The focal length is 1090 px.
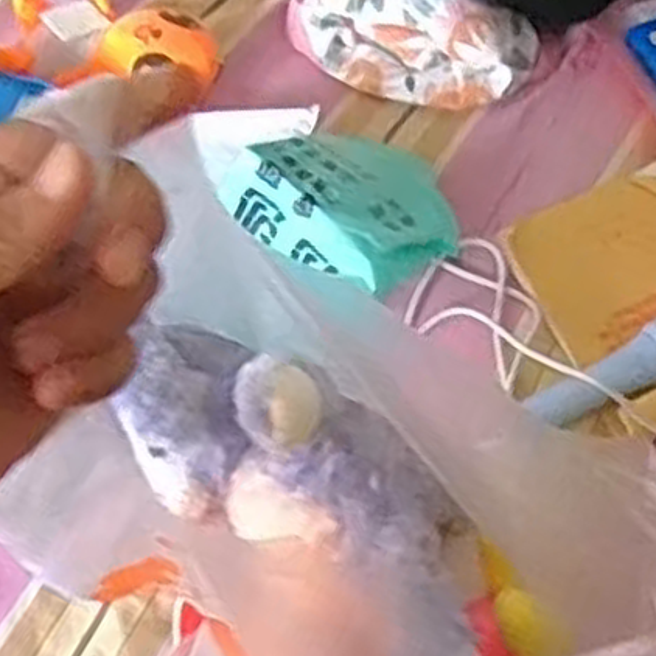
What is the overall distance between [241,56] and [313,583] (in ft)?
2.18

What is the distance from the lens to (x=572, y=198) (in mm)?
979

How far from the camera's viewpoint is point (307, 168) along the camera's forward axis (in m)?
0.90

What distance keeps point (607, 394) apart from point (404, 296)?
0.611 ft

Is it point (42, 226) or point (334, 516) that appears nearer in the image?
point (42, 226)

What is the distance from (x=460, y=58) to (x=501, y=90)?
0.05 m

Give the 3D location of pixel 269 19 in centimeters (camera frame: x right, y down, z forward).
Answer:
(-5.7, -30.7, 107.0)

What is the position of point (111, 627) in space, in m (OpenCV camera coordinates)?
(-0.158, 0.219, 0.824)

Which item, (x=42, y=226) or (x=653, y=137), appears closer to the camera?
(x=42, y=226)

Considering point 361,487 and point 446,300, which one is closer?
point 361,487

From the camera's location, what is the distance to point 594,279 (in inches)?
36.87

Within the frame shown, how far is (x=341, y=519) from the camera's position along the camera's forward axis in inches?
21.06

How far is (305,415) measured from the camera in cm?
50.1

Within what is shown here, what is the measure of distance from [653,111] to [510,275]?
236mm

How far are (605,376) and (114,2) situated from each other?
602 millimetres

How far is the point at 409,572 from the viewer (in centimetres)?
49.9

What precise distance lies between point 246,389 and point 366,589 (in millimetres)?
107

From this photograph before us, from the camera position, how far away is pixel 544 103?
1.02m

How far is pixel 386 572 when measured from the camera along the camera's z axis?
1.646ft

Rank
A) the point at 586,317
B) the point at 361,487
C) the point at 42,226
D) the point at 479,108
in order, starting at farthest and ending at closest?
the point at 479,108 > the point at 586,317 > the point at 361,487 > the point at 42,226

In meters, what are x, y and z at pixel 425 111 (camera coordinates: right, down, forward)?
(0.093, -0.207, 1.027)

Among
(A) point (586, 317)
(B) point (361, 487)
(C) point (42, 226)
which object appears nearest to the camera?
(C) point (42, 226)

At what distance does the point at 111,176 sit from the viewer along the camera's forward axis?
29.4 cm
